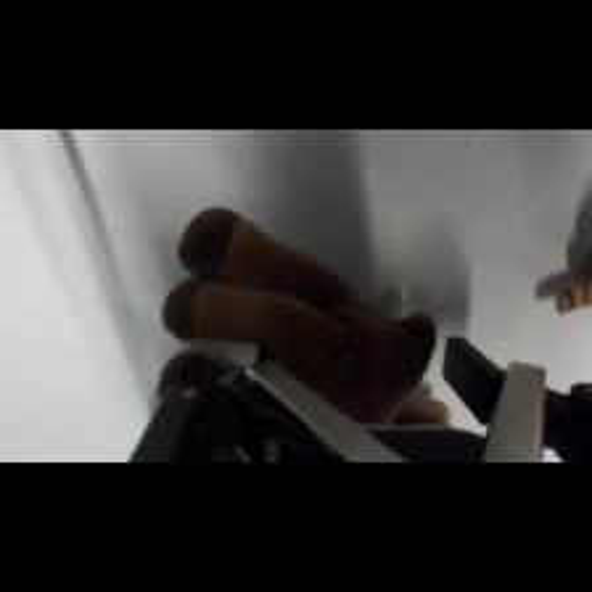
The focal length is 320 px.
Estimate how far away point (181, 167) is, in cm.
14.5
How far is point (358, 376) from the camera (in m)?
0.122
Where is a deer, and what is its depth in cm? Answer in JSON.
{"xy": [297, 318], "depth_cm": 12.0}
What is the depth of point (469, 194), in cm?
15.4
